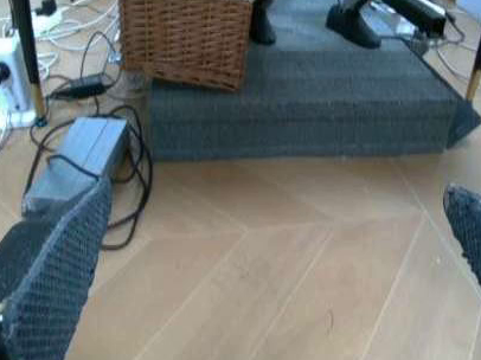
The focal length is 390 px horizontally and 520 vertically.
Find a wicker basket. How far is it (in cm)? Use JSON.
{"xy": [185, 26], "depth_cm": 87.2}
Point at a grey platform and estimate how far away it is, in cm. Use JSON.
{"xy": [319, 95], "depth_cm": 96.1}
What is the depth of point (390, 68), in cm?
108.0
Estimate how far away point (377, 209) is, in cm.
86.5
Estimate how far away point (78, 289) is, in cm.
10.1
